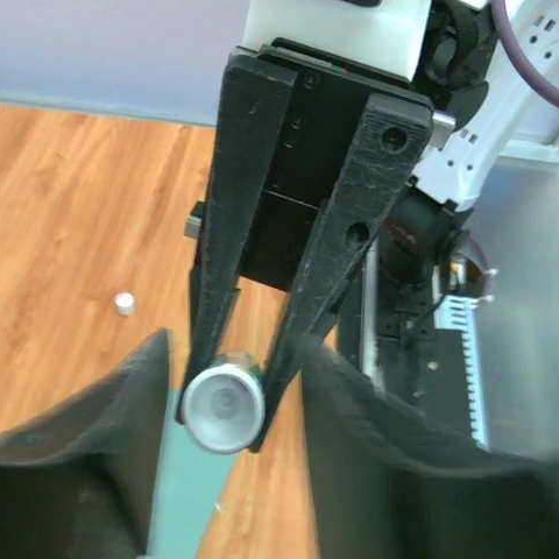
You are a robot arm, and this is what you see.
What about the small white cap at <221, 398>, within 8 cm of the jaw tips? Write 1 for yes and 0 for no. 1
